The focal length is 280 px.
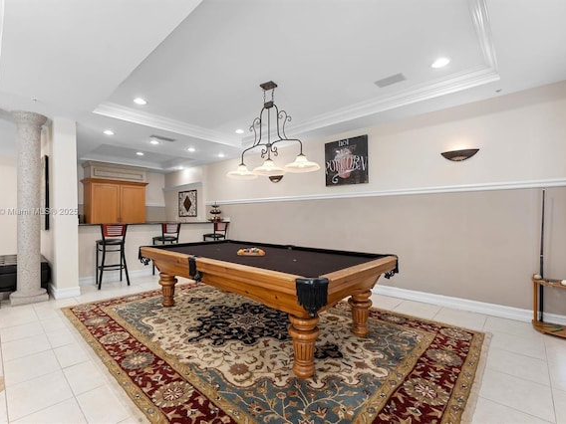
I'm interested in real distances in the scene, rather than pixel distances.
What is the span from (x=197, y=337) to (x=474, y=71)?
4021mm

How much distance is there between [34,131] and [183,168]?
439 centimetres

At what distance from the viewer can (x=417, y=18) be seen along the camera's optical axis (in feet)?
7.60

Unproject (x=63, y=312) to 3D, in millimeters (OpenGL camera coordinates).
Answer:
(-2689, -1222, -3242)

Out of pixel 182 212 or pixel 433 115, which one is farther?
pixel 182 212

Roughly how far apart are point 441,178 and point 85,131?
553cm

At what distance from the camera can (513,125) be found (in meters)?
3.35

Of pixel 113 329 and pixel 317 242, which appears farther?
pixel 317 242

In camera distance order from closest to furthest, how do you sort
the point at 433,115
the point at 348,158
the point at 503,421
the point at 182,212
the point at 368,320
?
the point at 503,421, the point at 368,320, the point at 433,115, the point at 348,158, the point at 182,212

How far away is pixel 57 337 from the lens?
101 inches

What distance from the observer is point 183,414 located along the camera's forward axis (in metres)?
1.59

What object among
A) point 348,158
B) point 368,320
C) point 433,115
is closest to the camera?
point 368,320

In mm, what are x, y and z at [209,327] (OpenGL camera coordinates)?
(-765, -1199, -2825)

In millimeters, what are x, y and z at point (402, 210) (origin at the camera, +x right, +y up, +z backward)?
(1727, 22, -4149)

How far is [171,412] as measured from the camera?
1.60m

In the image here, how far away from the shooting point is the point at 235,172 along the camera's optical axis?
350 centimetres

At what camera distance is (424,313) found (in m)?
3.46

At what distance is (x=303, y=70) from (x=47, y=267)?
4.65 meters

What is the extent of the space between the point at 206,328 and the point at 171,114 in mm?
3283

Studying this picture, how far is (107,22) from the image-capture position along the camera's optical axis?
1944 mm

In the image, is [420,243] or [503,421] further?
[420,243]

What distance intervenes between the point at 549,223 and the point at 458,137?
1359 mm

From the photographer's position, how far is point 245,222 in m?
6.28
